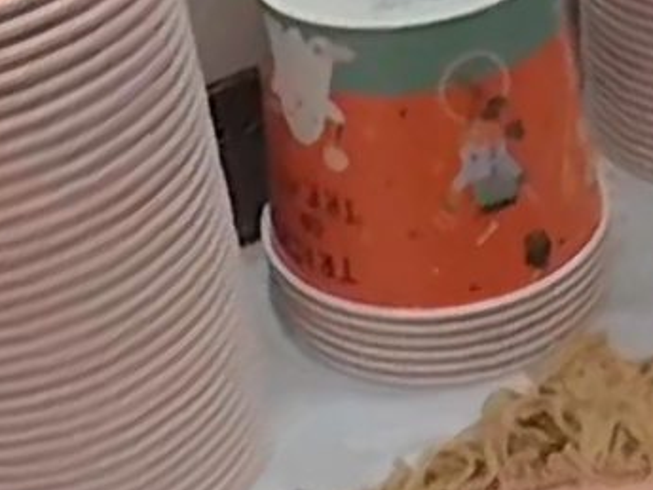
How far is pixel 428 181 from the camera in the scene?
56.4cm

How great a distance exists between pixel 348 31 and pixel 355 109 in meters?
0.03

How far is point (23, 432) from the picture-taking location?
0.51 metres

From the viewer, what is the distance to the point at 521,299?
0.59m

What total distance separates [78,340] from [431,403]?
17.3 centimetres

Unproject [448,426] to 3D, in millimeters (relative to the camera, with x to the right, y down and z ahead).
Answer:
(53, 79, 593)

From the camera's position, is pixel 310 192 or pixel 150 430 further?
pixel 310 192

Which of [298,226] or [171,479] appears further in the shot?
[298,226]

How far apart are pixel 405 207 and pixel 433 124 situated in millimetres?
43

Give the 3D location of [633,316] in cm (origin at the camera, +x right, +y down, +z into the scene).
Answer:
(14.2, 3.3, 62.5)

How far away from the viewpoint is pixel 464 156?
55.4 centimetres

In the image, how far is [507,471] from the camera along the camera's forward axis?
498mm

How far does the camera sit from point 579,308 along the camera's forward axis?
611 mm

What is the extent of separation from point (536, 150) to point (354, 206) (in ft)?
0.26

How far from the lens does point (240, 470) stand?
0.56 metres

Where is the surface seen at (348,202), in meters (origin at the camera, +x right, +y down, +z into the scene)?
(0.009, -0.018, 0.574)

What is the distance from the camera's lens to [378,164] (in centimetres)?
55.9

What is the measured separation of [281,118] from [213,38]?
22.3 centimetres

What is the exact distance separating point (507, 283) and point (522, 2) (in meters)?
0.12

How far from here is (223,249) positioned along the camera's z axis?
1.820 ft

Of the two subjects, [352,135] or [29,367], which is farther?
[352,135]
